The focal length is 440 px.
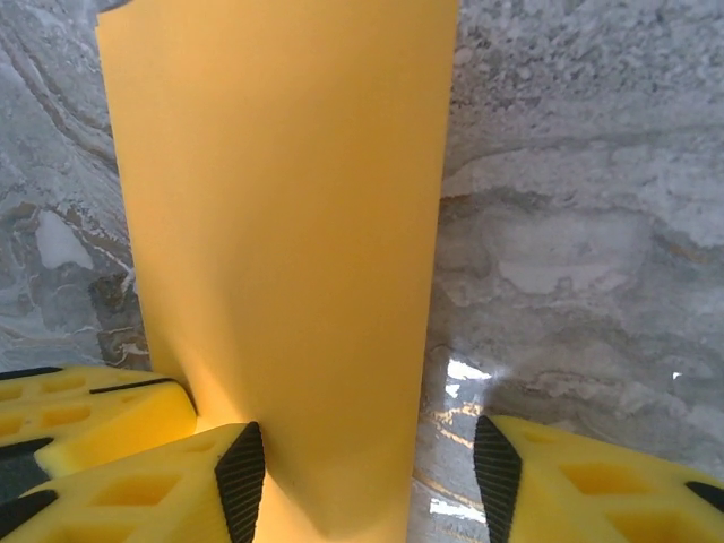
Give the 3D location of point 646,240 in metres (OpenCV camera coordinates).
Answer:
(0.047, -0.005, 0.073)

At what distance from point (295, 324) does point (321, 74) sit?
0.05 m

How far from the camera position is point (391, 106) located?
71 millimetres

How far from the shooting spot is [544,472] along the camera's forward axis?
0.217 feet

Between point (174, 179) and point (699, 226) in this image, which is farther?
point (174, 179)

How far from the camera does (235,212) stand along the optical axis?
86mm

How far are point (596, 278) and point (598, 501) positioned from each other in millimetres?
37

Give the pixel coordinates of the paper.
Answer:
(283, 226)

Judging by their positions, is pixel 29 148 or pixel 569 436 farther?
pixel 29 148

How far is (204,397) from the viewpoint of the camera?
0.12 m

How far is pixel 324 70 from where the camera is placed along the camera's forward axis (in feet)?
0.23

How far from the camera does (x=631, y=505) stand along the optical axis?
0.06 metres

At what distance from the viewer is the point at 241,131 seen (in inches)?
3.13

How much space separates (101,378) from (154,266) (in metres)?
0.04

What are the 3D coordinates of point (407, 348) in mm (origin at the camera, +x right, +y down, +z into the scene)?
(9, 16, 90)

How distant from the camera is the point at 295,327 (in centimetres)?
8.8

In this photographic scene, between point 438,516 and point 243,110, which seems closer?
point 243,110

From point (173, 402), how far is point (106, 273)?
0.04m
